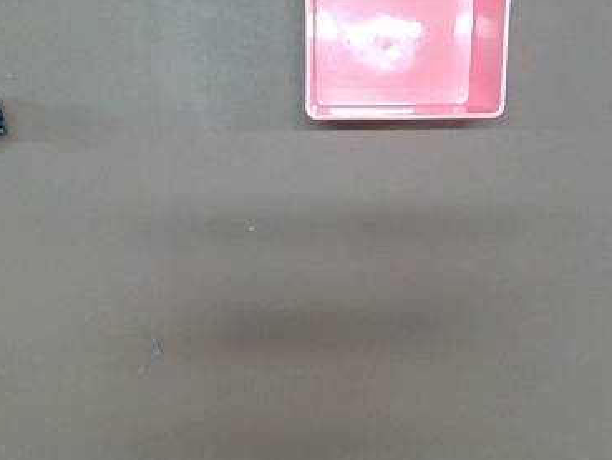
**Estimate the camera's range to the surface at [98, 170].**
Roughly 548 mm.

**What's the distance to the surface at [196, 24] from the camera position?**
Close to 528 mm.

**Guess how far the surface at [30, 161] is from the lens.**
That's 545 mm.

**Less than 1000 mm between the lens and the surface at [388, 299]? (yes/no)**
Yes

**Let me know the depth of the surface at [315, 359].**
Its depth is about 583 mm.

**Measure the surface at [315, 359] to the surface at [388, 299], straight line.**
The distance is about 86 mm.

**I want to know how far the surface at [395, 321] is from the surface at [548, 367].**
The distance is about 149 mm.

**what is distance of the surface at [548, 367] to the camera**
Around 588 mm.

